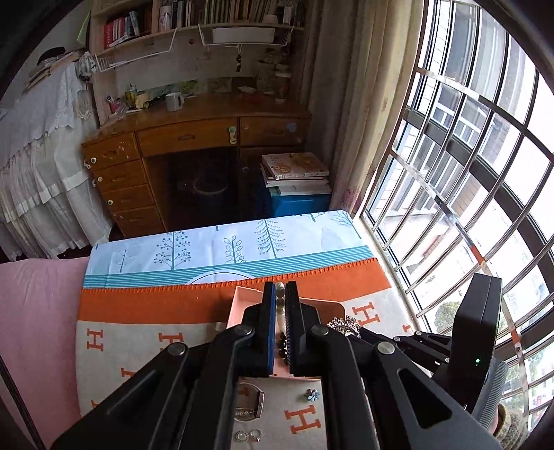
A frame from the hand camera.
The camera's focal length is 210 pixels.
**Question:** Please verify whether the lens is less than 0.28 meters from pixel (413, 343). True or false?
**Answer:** True.

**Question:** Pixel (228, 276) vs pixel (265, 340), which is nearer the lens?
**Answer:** Pixel (265, 340).

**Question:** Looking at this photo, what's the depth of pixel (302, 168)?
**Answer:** Around 0.840 meters.

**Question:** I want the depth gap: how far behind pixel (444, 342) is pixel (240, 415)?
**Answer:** Around 0.078 meters.

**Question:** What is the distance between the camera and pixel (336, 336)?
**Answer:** Around 0.073 meters.

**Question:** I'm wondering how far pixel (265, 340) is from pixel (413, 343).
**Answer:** Around 0.172 meters.

